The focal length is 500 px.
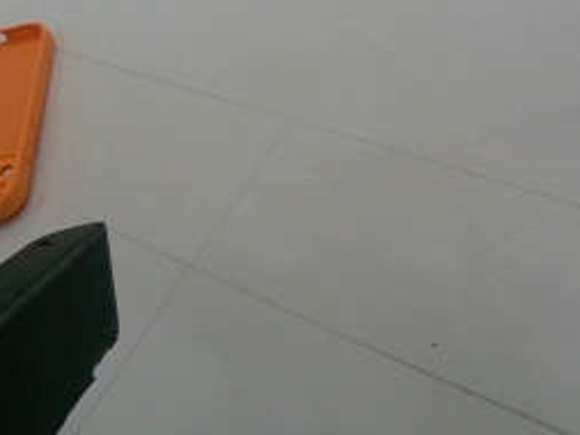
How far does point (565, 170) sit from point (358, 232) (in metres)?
0.10

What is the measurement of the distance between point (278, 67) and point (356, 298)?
0.15 metres

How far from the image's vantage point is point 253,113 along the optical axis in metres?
0.27

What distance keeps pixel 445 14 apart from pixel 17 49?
0.27m

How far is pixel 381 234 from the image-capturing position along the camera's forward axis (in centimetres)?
21.4

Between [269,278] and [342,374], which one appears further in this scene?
[269,278]

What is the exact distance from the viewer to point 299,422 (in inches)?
7.00

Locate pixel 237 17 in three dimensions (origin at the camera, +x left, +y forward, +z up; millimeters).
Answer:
(33, 314, 126)

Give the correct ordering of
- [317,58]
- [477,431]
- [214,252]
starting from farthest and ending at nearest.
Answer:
[317,58] > [214,252] > [477,431]

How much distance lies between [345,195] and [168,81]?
13.2 cm

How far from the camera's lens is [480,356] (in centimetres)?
18.0

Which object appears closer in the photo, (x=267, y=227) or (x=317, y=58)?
(x=267, y=227)

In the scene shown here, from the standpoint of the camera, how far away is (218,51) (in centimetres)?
29.7

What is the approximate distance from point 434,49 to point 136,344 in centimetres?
21.4

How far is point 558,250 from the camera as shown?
0.20 metres

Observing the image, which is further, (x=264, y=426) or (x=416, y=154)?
(x=416, y=154)

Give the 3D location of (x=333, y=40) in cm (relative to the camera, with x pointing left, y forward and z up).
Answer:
(-2.6, 28.8, 10.3)

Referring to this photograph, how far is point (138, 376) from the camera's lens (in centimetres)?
19.7

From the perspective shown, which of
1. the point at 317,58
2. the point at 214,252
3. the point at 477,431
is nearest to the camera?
the point at 477,431

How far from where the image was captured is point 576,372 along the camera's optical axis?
0.562 feet

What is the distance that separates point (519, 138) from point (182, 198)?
0.16 metres

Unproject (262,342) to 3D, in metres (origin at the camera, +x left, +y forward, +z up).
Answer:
(0.011, 0.196, -0.049)

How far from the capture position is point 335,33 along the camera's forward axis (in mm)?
291
